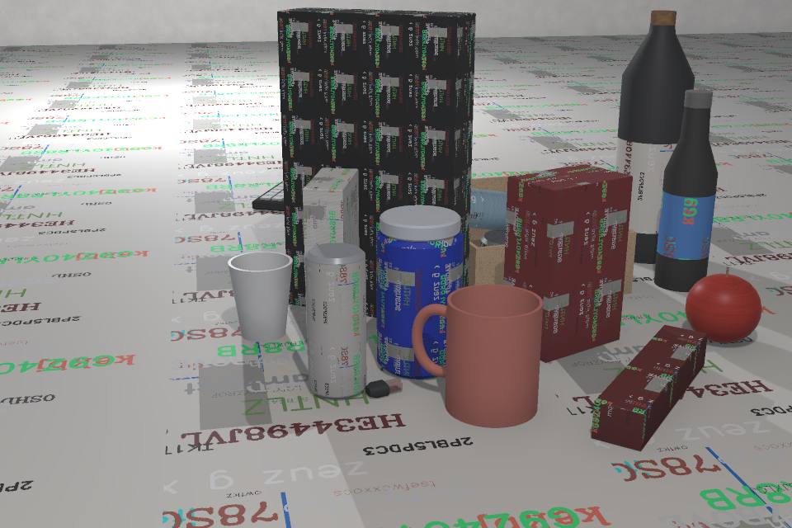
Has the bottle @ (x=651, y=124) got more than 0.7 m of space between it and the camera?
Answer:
yes
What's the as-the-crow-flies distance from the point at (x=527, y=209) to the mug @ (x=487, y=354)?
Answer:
0.186 m
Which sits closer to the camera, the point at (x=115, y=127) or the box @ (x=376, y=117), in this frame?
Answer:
the box @ (x=376, y=117)
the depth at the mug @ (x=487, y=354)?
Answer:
0.797 m
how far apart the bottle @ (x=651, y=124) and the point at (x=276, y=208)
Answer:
0.579 m
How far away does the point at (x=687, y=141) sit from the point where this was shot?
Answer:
1.095 m
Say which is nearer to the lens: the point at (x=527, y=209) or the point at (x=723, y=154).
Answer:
the point at (x=527, y=209)
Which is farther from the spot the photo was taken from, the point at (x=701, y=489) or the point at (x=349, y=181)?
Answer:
the point at (x=349, y=181)
